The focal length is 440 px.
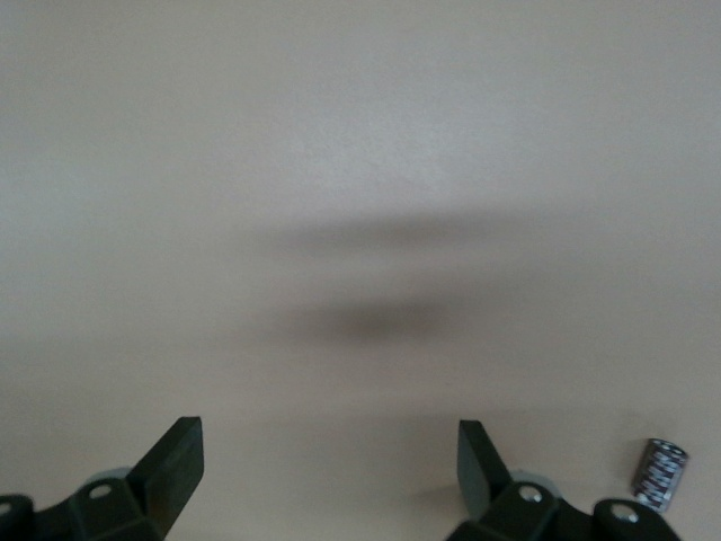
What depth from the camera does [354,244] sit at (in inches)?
16.41

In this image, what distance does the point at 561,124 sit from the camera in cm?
38.3

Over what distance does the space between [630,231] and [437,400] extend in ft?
0.795

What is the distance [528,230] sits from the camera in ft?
1.320

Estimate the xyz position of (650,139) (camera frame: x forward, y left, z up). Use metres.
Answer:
(0.380, -0.253, 0.117)

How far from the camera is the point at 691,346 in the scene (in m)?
0.413

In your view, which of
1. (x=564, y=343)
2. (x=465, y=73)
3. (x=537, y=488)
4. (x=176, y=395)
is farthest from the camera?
(x=176, y=395)

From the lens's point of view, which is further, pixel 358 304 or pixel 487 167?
pixel 358 304

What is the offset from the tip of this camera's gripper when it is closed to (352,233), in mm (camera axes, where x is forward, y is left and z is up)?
(251, 0, 96)

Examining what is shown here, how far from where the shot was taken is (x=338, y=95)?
0.391m

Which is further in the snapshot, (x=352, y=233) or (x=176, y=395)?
(x=176, y=395)

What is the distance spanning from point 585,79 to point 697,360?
0.937 feet

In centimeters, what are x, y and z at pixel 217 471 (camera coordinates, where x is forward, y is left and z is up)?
(47.7, 16.0, -21.9)

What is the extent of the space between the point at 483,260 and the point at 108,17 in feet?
1.345

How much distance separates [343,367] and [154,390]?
0.205 m

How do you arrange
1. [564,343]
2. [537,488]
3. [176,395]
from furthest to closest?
[176,395] > [564,343] > [537,488]

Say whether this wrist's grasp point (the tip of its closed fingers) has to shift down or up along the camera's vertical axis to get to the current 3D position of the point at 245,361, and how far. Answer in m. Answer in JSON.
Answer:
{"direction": "down", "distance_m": 0.032}

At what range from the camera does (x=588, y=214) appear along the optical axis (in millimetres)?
396

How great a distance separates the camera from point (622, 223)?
15.57 inches

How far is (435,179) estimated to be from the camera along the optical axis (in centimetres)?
40.0

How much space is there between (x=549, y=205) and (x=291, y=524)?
17.05 inches

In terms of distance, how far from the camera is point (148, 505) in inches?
4.47

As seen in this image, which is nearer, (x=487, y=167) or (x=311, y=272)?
(x=487, y=167)

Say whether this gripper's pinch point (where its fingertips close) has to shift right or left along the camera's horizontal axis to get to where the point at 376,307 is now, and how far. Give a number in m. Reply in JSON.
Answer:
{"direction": "right", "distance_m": 0.024}

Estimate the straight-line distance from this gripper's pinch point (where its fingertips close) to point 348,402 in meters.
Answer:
0.295

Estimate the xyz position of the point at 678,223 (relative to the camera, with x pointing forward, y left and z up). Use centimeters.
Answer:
(39.2, -28.6, 4.4)

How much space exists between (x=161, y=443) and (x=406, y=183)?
319 millimetres
